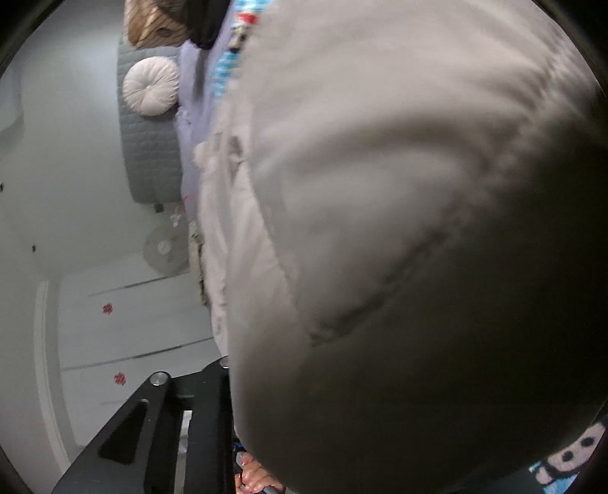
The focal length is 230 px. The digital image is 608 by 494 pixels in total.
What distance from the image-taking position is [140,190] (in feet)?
4.86

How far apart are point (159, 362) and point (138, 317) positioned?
47.6 cm

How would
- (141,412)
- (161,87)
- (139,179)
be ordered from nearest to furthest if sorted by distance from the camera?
1. (141,412)
2. (161,87)
3. (139,179)

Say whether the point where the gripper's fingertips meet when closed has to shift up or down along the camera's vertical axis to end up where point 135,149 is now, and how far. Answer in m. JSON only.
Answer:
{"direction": "up", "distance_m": 0.789}

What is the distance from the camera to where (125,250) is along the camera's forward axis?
1.96 meters

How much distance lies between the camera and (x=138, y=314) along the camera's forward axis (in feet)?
5.83

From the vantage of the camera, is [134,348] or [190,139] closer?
[190,139]

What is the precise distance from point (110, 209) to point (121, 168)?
1.412ft

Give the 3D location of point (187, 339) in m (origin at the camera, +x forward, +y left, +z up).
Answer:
(1.829, 0.998, -0.718)

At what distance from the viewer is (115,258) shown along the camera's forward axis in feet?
6.37

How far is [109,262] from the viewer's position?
1908 mm

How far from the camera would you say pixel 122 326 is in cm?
164.5

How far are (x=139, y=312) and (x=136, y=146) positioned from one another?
1.47 meters

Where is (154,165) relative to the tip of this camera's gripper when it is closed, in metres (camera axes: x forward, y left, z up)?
(1.201, 1.026, 0.697)

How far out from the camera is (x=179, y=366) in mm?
1663

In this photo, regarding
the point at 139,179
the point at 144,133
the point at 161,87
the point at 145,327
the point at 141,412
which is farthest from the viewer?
the point at 145,327

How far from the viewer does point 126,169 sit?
129.2 centimetres

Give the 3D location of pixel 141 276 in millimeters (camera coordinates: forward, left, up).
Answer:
(2005, 1618, -175)

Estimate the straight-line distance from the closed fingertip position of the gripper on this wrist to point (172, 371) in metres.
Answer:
2.05

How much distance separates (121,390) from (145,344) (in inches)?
20.25

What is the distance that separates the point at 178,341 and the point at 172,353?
0.400 feet

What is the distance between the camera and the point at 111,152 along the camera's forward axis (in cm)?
115.9

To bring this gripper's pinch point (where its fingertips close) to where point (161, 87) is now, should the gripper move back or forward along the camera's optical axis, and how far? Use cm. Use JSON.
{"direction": "forward", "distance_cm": 68.6}

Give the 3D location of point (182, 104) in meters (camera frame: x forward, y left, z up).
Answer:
(0.899, 0.598, 0.794)

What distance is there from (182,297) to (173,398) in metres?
2.29

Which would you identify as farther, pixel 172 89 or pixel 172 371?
pixel 172 371

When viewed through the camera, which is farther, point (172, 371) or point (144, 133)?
point (172, 371)
